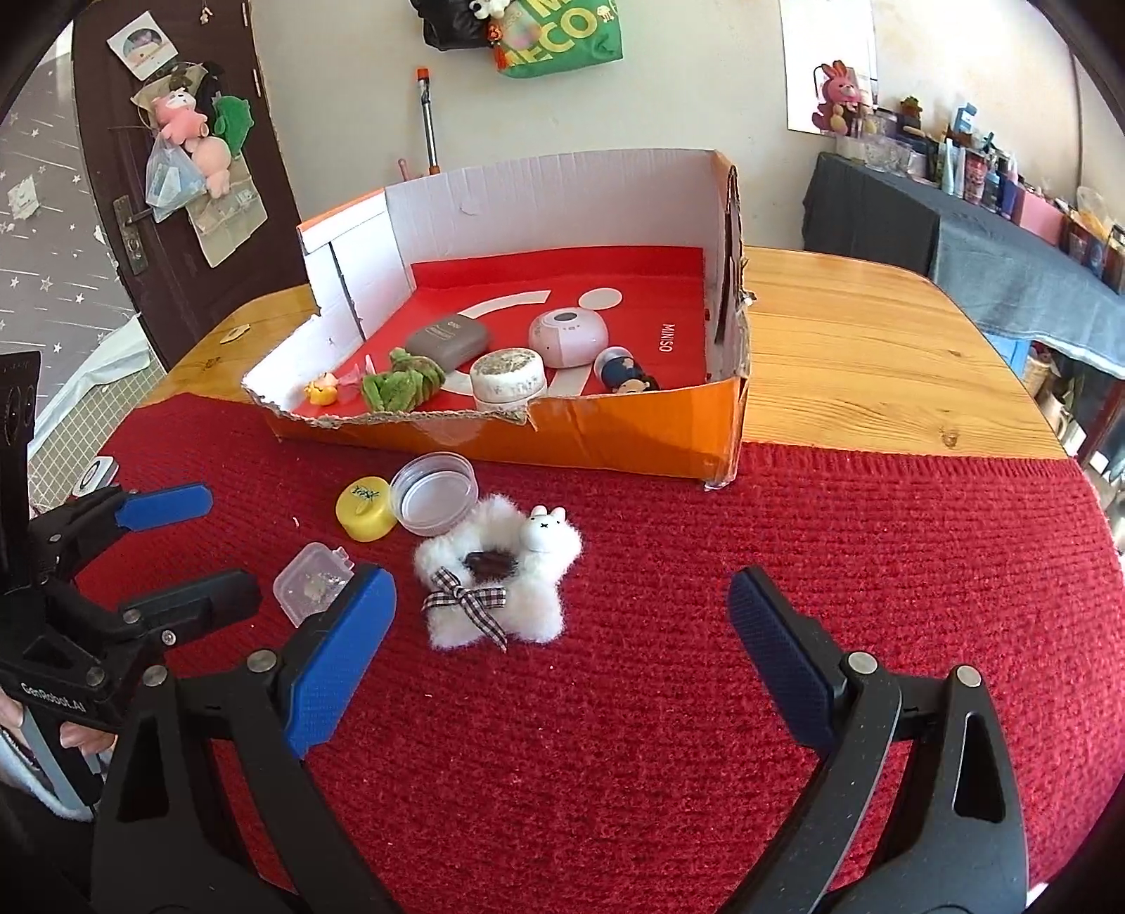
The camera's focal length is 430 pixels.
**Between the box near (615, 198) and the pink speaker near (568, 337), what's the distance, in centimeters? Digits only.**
13.9

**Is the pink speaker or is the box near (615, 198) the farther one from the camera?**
box

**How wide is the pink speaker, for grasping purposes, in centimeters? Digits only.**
4.3

